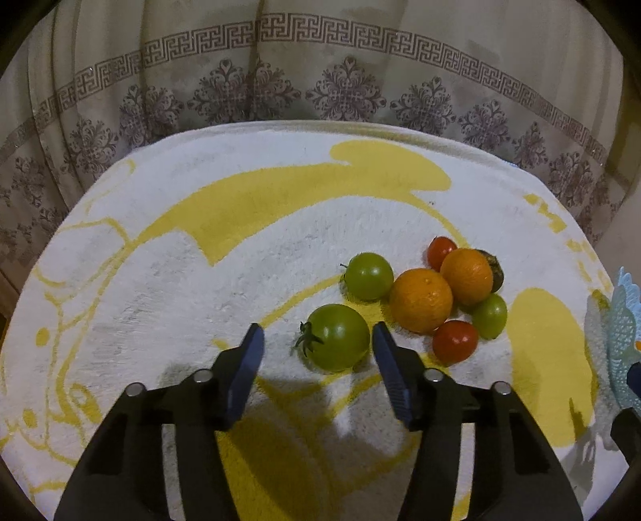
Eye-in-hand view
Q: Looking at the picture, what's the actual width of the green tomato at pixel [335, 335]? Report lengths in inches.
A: 1.3in
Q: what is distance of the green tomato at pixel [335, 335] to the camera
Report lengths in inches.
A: 4.4in
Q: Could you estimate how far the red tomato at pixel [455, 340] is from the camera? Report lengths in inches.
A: 4.7in
